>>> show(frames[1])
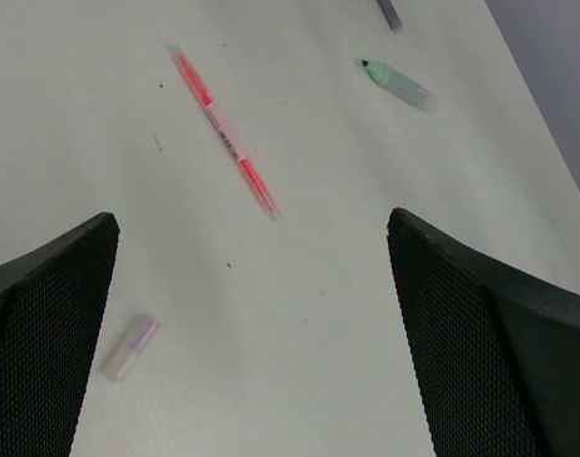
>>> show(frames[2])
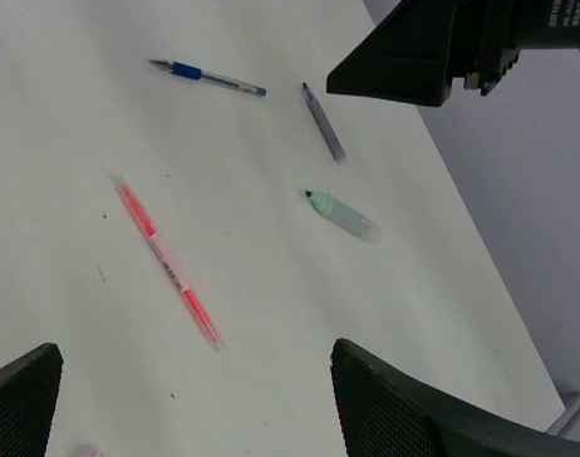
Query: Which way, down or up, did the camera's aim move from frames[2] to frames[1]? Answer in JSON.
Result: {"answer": "down"}
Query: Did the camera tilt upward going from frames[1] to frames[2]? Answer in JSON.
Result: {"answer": "yes"}
